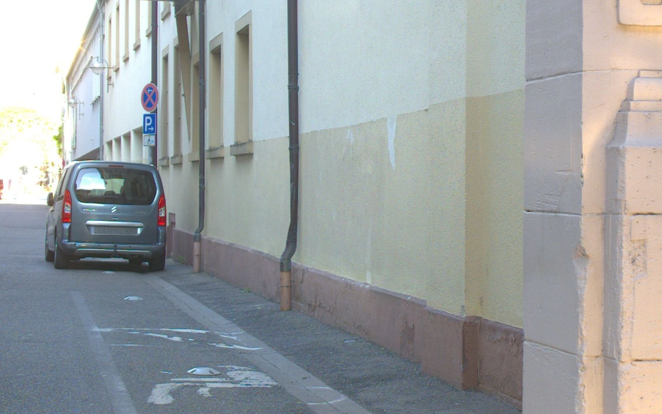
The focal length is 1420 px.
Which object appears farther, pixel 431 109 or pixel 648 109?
pixel 431 109

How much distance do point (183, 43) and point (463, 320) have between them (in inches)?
765

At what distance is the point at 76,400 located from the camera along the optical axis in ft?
27.4

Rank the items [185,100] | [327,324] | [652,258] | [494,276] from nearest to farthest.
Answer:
[652,258]
[494,276]
[327,324]
[185,100]

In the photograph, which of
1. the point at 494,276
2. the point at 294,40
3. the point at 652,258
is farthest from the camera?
the point at 294,40

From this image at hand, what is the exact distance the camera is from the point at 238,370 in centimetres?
1001

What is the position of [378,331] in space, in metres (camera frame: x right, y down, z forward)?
(0.37, 0.97, 11.16)

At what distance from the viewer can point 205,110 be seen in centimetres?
2386

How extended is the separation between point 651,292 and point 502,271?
492 cm

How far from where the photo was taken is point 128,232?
22788 millimetres

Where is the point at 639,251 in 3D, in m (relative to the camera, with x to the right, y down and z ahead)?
(0.73, 0.10, 3.36)

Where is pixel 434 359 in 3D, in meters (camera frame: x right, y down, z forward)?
(0.68, 0.99, 9.27)

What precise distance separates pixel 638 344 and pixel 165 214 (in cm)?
1993

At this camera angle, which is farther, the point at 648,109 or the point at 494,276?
the point at 494,276

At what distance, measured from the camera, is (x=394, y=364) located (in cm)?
1006

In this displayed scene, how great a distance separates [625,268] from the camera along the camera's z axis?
339cm

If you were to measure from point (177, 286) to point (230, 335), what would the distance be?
23.4 ft

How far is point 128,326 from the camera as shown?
13.0 m

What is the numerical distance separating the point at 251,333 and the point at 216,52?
31.9 feet

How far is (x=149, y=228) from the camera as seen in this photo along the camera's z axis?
23.0 meters

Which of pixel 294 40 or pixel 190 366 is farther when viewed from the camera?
pixel 294 40

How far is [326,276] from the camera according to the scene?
13.4 metres

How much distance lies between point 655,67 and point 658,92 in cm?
6
